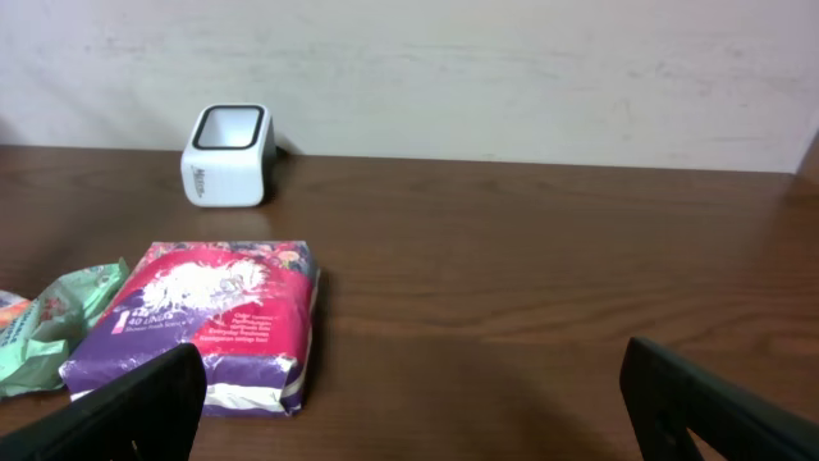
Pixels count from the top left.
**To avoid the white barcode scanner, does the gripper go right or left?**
right

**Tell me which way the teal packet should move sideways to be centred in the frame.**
right

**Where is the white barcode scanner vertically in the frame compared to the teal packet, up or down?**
up

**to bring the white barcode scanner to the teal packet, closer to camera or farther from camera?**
closer

